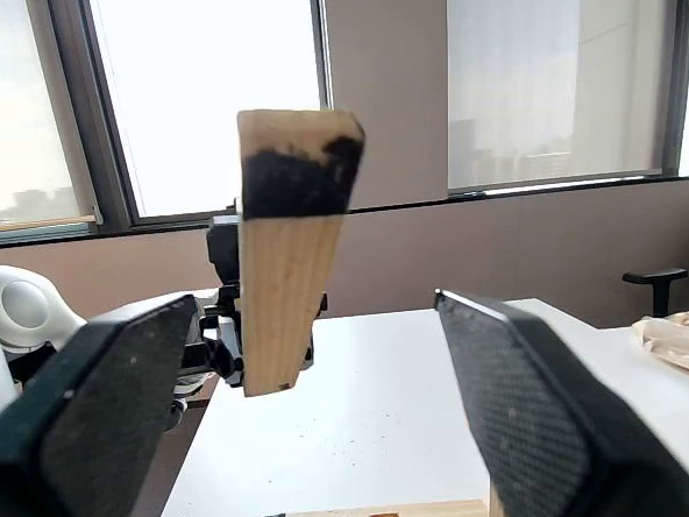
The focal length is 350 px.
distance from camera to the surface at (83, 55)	1239 mm
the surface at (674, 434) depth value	443 mm
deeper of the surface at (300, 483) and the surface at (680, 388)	the surface at (680, 388)
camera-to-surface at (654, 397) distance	517 mm
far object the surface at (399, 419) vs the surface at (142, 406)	the surface at (399, 419)
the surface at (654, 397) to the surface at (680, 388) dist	52 mm
